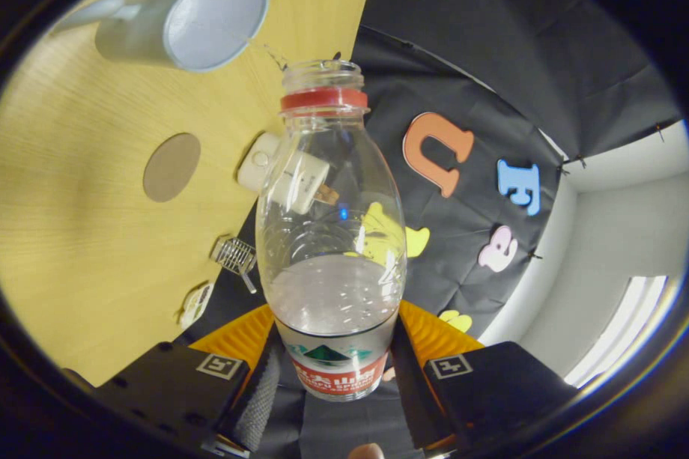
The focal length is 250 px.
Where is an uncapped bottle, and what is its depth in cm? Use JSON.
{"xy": [331, 227], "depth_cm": 8.3}
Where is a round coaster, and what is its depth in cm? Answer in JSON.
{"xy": [171, 166], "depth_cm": 25.4}
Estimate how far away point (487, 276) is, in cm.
100.8
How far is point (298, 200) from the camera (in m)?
0.083
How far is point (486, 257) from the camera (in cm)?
99.6
